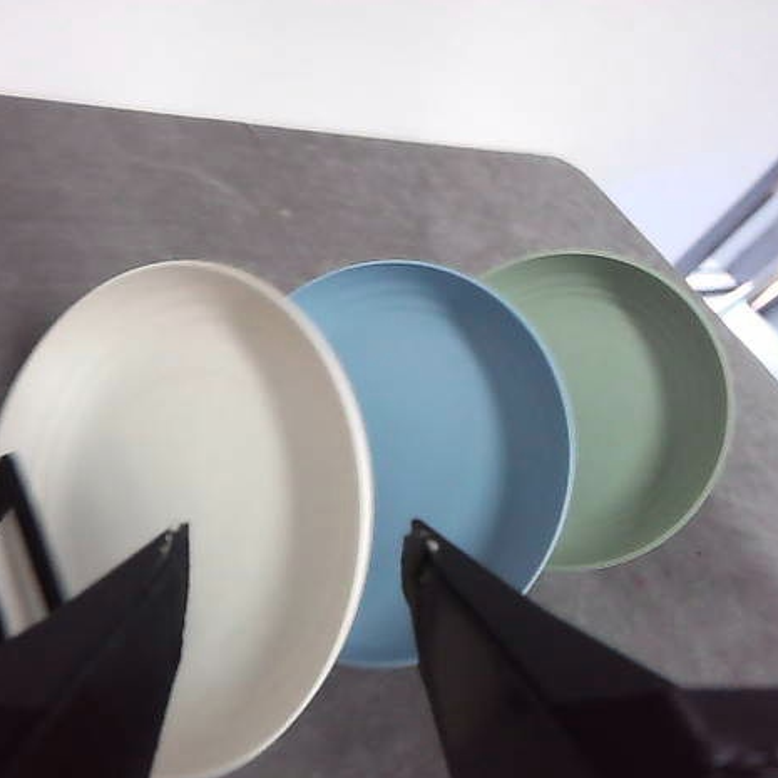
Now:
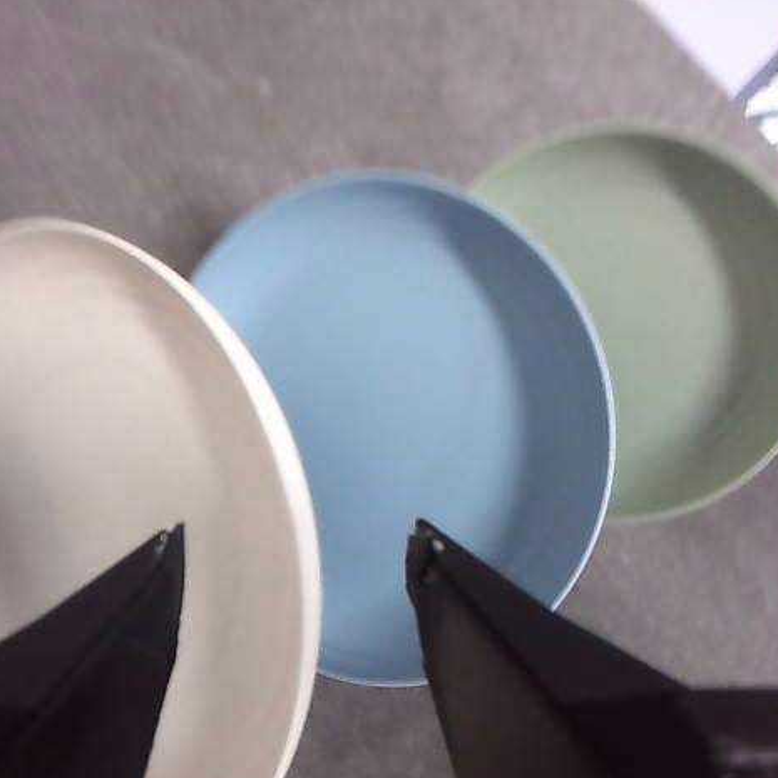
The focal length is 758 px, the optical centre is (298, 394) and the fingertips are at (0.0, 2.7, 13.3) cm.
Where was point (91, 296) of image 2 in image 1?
[194, 324]
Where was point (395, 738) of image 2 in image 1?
[389, 742]
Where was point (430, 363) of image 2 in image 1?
[433, 410]
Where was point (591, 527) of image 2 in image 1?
[548, 543]
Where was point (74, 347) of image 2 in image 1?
[174, 365]
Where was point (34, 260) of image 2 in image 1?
[151, 293]
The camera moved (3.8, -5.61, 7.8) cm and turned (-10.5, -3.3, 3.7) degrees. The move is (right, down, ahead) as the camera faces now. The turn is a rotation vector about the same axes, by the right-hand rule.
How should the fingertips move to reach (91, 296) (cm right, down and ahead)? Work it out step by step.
In image 1: (194, 324)
Lens distortion: small
Without the rotation = (194, 324) rotated by (10.5, 3.3, -3.7) degrees = (227, 187)
Shift in x = 227 - 91 = 136 px
Pixels from centre = 227 - 298 = -71 px
Depth = (focal length * move right - pixels from centre * move ahead) / shift = (758 * 3.8 - (-71) * 7.8) / 136 = (2880.4 - (-553.8)) / 136 = 3434.2 / 136 = 25.3 cm
Right of the camera = (x - centre x) * depth / focal length = (91 - 298) * 25.3 / 758 = -6.9 cm
Down from the camera = (y - centre y) * depth / focal length = (296 - 394) * 25.3 / 758 = -3.3 cm
From the fingertips = (right, down, depth) - fingertips = (-6.9, -3.3, 25.3) - (0.0, 2.7, 13.3) = (-6.9, -6.0, 12.0) cm
Between the fingers? no
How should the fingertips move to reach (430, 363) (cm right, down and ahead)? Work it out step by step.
In image 1: (433, 410)
Lens distortion: small
Without the rotation = (433, 410) rotated by (10.5, 3.3, -3.7) degrees = (477, 259)
Shift in y = 259 - 363 = -104 px
Pixels from centre = 259 - 394 = -135 px
Depth = (focal length * move down - pixels from centre * move ahead) / shift = (758 * (-5.61) - (-135) * 7.8) / (-104) = (-4252.38 - (-1053)) / (-104) = -3199.38 / (-104) = 30.8 cm
Right of the camera = (x - centre x) * depth / focal length = (430 - 298) * 30.8 / 758 = 5.4 cm
Down from the camera = (y - centre y) * depth / focal length = (363 - 394) * 30.8 / 758 = -1.3 cm
From the fingertips = (right, down, depth) - fingertips = (5.4, -1.3, 30.8) - (0.0, 2.7, 13.3) = (5.4, -4.0, 17.5) cm
Between the fingers? no
